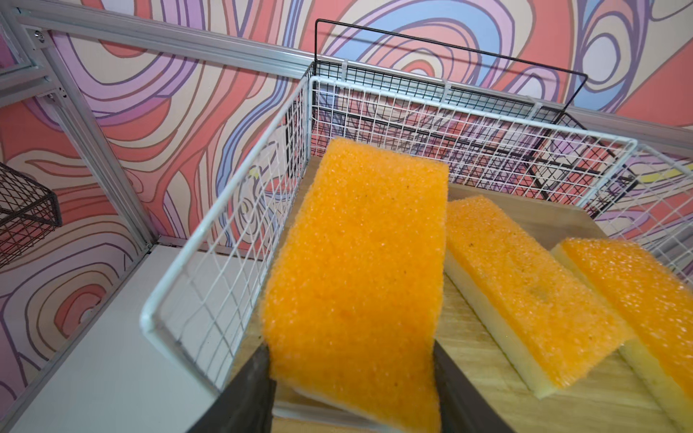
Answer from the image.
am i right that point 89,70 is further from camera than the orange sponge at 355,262 yes
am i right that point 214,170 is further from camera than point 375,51 yes
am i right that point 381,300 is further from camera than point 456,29 no
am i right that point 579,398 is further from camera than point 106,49 no
